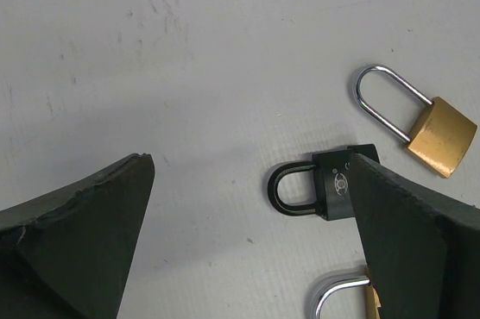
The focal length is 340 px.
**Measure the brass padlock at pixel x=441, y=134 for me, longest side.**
11.1 centimetres

